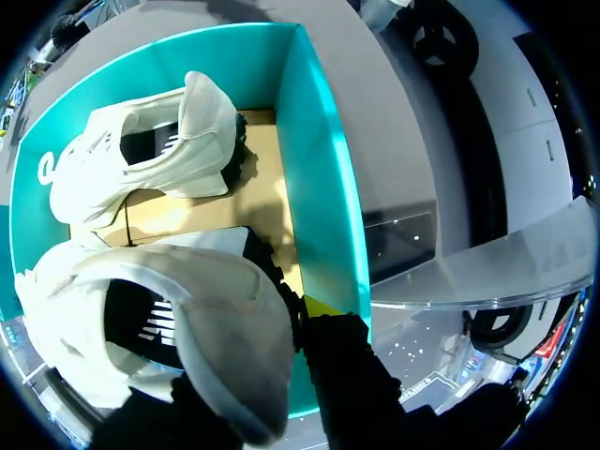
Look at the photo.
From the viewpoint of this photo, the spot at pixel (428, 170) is 297 mm away.
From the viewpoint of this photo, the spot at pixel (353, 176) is 102 mm away.
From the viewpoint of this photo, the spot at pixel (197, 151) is 125 mm away.
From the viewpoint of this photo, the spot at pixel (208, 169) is 155 mm away.
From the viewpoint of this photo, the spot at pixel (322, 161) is 121 mm away.
